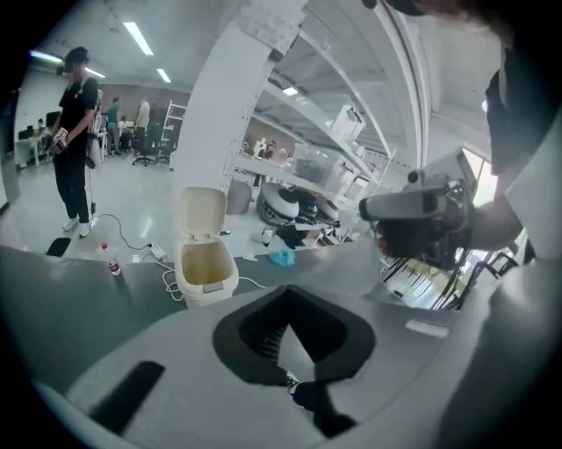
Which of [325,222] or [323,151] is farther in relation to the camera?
[325,222]

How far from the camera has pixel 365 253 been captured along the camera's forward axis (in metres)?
2.445

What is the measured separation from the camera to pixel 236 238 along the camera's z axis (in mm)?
1449

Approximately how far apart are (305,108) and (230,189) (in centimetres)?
74.0

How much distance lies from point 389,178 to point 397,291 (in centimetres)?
365.8

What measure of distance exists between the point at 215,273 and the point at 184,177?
1.624 feet

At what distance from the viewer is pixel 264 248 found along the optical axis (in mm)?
1384

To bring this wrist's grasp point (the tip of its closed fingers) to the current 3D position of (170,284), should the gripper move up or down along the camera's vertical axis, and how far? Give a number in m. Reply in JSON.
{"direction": "down", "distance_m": 0.323}

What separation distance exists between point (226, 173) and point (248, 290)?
0.774 m

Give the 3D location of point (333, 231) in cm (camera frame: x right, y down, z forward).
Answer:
(64.0, 11.5, 164.9)

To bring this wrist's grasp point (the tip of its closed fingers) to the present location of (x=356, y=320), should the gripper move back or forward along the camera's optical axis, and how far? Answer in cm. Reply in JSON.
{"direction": "back", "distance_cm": 5.4}

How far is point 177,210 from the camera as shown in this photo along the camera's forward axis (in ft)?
1.371

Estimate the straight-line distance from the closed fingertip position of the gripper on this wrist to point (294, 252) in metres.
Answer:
1.422

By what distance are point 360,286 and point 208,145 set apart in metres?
1.967

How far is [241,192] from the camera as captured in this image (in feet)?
3.143

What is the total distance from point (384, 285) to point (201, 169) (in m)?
2.547

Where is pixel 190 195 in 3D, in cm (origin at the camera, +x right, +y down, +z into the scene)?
(-34.2, -9.7, 42.7)

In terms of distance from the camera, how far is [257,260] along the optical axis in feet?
3.709

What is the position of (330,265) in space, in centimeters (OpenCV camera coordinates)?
(59.8, 55.0, 159.1)

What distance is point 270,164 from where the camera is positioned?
104.8 centimetres

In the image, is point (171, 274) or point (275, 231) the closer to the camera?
point (171, 274)

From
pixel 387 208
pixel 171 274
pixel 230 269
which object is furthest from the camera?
pixel 171 274

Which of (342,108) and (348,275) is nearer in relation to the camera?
(342,108)

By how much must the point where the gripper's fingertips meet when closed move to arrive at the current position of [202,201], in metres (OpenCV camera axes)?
(-0.323, -0.135, 0.355)

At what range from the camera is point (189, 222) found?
1.570 ft

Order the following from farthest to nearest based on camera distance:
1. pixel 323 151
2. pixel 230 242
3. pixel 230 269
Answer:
pixel 230 242 > pixel 323 151 > pixel 230 269

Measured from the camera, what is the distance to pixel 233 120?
46.8 cm
